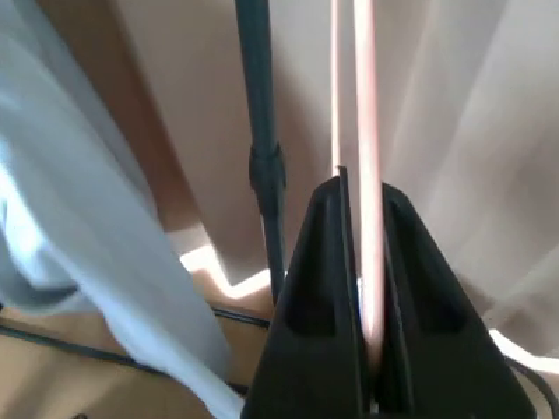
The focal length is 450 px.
<question>What's the camera depth reading for the spot at (80, 384)?</question>
<answer>1.109 m</answer>
<question>What's the camera's distance to the spot at (44, 323)?</question>
<answer>1.177 m</answer>
<question>0.7 m: is the spot at (496, 21) farther than that from the camera? Return a boolean.</question>
<answer>false</answer>
